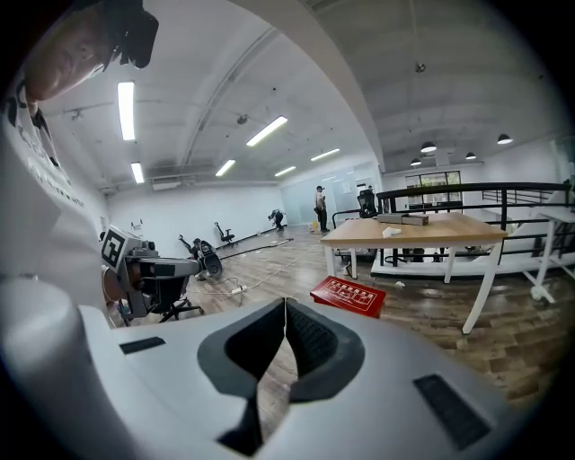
The red box at pixel [349, 295] closer than 0.47 metres to the lens?
No
Estimate how far from the lens the spot at pixel [241, 176] is.
5.84 metres
Is the spot at pixel [257, 118] less than 5.2 metres from the camera?
Yes
how much farther is the spot at pixel [187, 235] compared to the spot at pixel [177, 312]
3.25 metres
